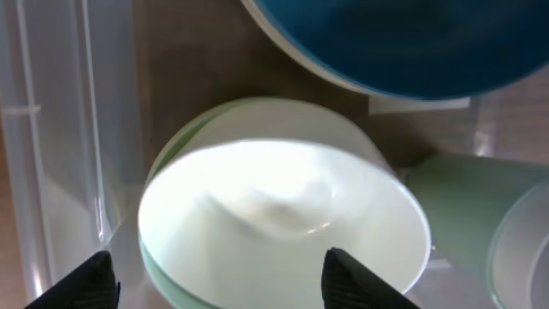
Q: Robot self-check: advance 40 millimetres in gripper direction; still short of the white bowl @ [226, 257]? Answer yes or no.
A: Yes.
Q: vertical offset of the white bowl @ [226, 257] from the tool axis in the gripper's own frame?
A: Down 68 millimetres.
